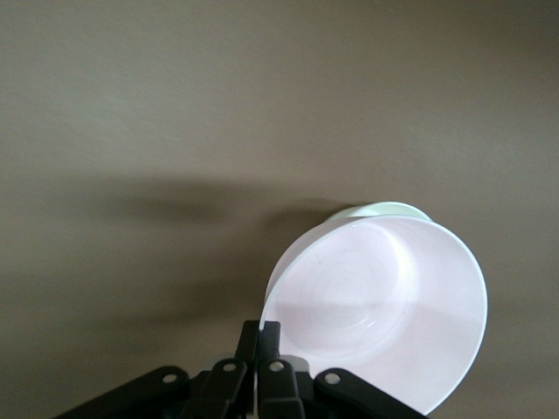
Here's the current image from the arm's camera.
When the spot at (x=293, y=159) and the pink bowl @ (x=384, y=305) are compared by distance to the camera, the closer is the pink bowl @ (x=384, y=305).
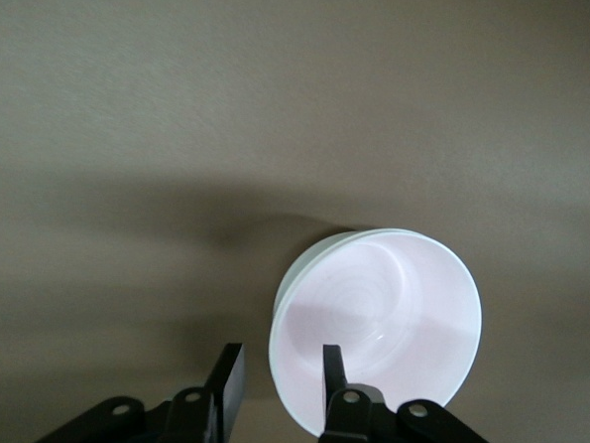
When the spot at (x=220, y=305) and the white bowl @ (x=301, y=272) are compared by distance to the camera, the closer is the white bowl @ (x=301, y=272).
